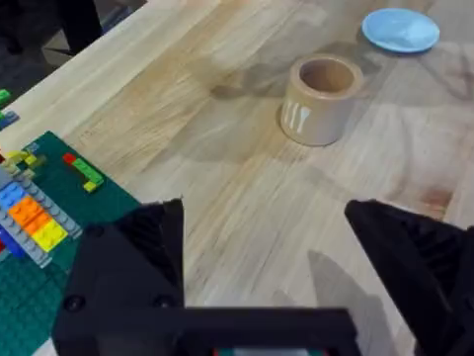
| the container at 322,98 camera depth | 28 centimeters |
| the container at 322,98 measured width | 6 centimeters |
